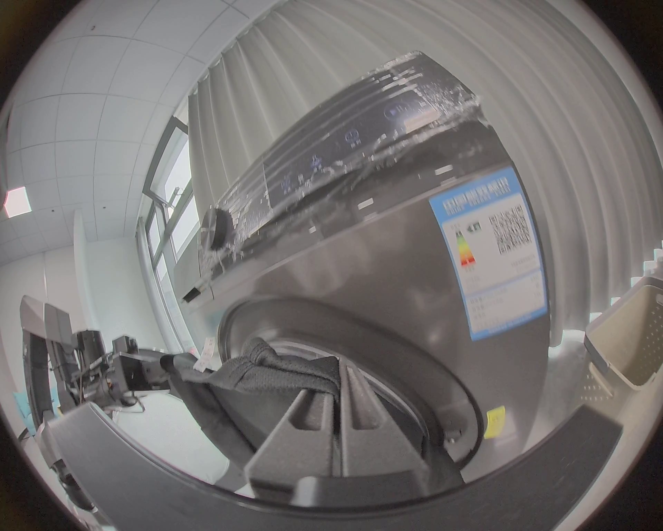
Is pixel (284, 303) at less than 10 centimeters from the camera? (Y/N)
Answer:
N
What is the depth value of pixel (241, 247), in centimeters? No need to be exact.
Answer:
19 centimeters
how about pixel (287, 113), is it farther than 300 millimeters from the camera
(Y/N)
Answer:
Y
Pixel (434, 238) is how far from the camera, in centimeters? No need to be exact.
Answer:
11 centimeters
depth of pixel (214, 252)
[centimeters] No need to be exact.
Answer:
22 centimeters
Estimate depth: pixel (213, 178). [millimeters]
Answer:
929 millimeters
